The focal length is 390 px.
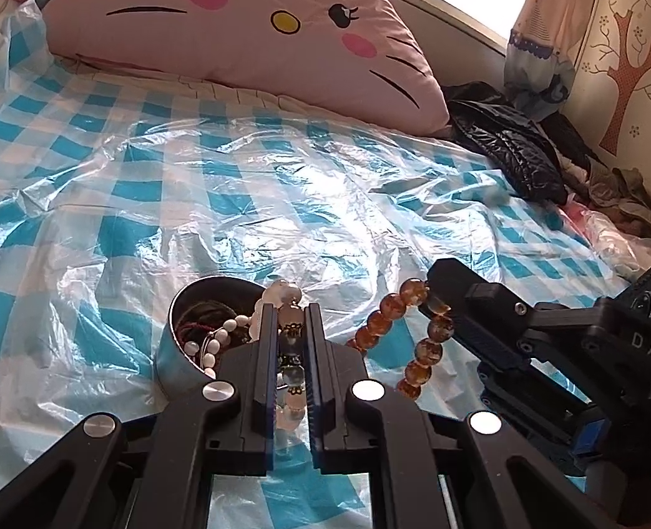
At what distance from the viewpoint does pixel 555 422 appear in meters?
0.15

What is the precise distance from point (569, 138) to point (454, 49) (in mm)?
587

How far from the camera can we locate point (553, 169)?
942 millimetres

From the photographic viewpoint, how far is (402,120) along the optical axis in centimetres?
94.0

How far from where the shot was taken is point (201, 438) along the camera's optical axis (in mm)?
66

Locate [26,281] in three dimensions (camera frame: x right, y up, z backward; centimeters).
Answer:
(-21.8, -2.0, -22.1)

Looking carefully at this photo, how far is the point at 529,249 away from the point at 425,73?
600mm

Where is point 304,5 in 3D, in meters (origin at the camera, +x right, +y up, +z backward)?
(-0.037, 0.607, -0.760)

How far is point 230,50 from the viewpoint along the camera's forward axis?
750 mm

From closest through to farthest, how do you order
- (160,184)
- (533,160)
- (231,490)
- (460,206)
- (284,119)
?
(231,490)
(160,184)
(460,206)
(284,119)
(533,160)

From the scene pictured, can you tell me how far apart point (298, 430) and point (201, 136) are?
20.43 inches

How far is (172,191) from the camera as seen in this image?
0.41m

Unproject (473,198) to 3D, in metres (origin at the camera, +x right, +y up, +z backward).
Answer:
(0.310, 0.129, -0.751)

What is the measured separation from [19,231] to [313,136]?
613 millimetres

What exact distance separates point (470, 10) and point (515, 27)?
217mm

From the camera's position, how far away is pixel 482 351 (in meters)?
0.15

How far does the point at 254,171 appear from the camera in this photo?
0.55 metres

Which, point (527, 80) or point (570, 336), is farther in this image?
point (527, 80)

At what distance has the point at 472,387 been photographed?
314 millimetres

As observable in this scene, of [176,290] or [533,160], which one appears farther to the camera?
[533,160]

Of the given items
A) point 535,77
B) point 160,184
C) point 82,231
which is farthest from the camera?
point 535,77

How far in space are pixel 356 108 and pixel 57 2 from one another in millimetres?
760
